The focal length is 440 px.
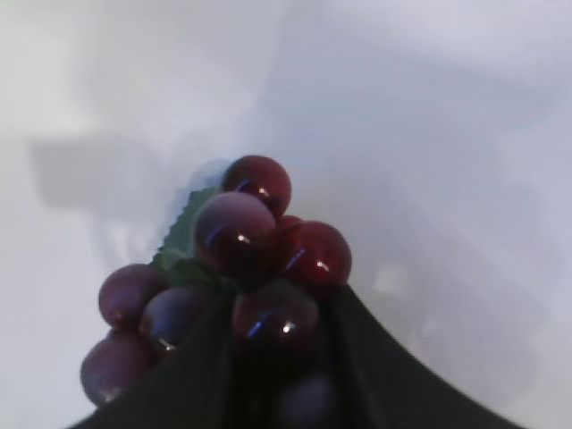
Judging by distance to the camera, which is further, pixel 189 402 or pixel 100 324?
pixel 100 324

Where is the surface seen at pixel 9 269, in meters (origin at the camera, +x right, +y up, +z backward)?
(-0.103, -0.026, -0.163)

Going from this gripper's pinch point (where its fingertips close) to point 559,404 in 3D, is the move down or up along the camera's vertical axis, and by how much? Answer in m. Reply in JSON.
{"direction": "down", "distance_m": 0.040}

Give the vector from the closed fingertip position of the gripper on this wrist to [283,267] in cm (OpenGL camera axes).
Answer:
(0.0, 1.0, 2.6)

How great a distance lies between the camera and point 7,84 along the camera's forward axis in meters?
0.138

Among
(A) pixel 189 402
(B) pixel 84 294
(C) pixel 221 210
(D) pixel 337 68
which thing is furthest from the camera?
(B) pixel 84 294

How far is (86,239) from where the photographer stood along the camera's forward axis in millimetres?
152

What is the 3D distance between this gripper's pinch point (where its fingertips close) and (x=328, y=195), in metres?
0.031

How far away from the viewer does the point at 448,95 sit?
4.58 inches

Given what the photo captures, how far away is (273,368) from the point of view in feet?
0.268

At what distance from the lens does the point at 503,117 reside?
0.116 metres

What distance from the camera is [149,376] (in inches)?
2.90

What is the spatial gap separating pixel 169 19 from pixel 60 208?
0.075 metres

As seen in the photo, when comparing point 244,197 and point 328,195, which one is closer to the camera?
point 244,197

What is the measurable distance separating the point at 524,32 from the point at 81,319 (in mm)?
169

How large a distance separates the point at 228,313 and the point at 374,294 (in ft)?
0.197

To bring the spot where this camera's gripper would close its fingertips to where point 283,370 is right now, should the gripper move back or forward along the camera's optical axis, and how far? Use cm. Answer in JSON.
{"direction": "back", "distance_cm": 3.9}

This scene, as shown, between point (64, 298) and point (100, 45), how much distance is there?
9.3 centimetres

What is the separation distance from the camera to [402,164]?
12.5cm

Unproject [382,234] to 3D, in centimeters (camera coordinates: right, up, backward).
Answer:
(2.8, -1.1, -13.2)

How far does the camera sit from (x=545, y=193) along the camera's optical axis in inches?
4.74

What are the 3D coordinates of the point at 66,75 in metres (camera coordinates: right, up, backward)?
(-0.067, 0.037, -0.134)

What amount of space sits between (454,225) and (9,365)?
0.589 ft

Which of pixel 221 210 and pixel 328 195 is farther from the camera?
pixel 328 195

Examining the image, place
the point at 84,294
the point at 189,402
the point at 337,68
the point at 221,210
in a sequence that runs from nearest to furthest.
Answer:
the point at 189,402 < the point at 221,210 < the point at 337,68 < the point at 84,294

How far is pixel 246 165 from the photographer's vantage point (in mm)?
113
